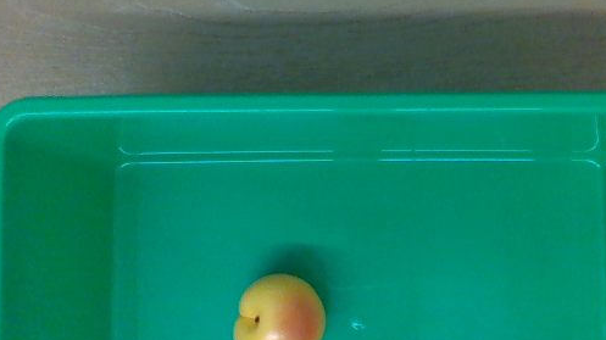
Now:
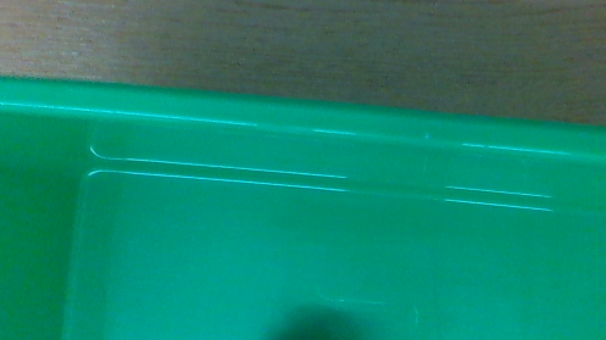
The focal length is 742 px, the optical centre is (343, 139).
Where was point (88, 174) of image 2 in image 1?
[120, 167]
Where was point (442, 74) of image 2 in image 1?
[362, 73]
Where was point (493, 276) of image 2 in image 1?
[410, 209]
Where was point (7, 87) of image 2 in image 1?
[77, 103]
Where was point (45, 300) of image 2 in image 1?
[99, 255]
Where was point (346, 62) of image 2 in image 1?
[295, 71]
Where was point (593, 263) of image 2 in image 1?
[479, 194]
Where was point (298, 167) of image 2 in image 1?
[266, 146]
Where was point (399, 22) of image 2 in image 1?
[329, 39]
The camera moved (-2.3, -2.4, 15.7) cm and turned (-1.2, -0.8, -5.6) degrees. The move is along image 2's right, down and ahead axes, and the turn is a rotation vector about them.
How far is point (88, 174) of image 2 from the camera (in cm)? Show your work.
Match in image 1: (120, 167)
Lens distortion: small
Corrected for the turn = (120, 167) rotated by (1.2, 0.8, 5.6) degrees = (130, 130)
Disparity in y = 130 − 174 = -44 px
Pixels from centre = 130 − 139 = -9 px
Depth = (focal length × move down − pixels from centre × move ahead) ÷ disparity = (742 × (-2.4) − (-9) × 15.7) ÷ (-44) = (-1780.8 − (-141.3)) ÷ (-44) = -1639.5 ÷ (-44) = 37.3 cm
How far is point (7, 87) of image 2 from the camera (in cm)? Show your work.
Match in image 1: (77, 103)
Lens distortion: small
Corrected for the turn = (77, 103) rotated by (1.2, 0.8, 5.6) degrees = (94, 62)
Disparity in x = 94 − 7 = 87 px
Pixels from centre = 94 − 343 = -249 px
Depth = (focal length × move right − pixels from centre × move ahead) ÷ disparity = (742 × (-2.3) − (-249) × 15.7) ÷ 87 = (-1706.6 − (-3909.3)) ÷ 87 = 2202.7 ÷ 87 = 25.3 cm
